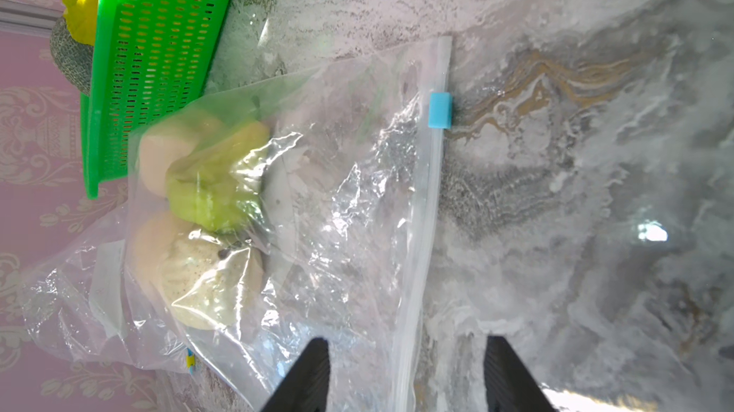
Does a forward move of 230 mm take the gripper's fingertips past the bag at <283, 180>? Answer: yes
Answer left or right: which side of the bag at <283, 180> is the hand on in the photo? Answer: right
